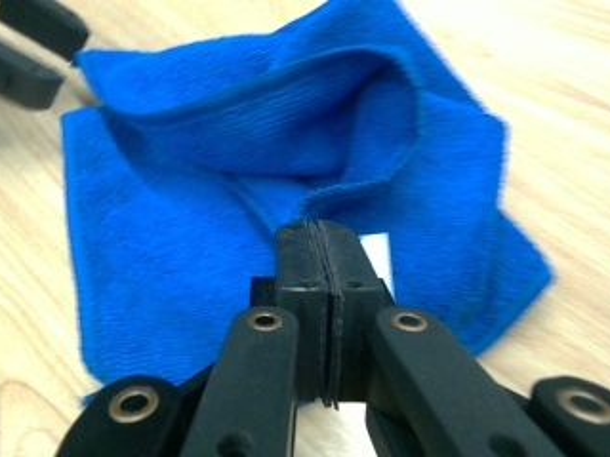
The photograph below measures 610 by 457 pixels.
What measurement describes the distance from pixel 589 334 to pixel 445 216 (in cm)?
6.3

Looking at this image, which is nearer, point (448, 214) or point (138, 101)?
point (448, 214)

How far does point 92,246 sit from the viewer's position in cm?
15.1

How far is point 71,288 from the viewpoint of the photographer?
0.148 m

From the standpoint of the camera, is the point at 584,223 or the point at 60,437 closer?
the point at 60,437

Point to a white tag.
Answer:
(378, 258)

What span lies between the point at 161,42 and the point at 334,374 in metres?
0.238

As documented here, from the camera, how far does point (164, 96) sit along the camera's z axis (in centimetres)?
17.4

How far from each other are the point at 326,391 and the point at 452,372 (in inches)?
1.14

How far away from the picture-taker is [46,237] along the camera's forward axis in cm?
16.1

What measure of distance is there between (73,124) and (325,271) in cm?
15.0

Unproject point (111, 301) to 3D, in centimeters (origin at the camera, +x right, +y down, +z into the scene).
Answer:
(-6.7, 2.6, 13.9)

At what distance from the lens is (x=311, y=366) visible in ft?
0.257

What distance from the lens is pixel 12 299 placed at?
0.144 m

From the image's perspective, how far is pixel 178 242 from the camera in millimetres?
156

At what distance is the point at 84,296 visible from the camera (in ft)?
0.456

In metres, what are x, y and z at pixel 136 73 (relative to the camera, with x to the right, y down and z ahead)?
(-0.078, -0.071, 0.184)

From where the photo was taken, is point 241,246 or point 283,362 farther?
point 241,246
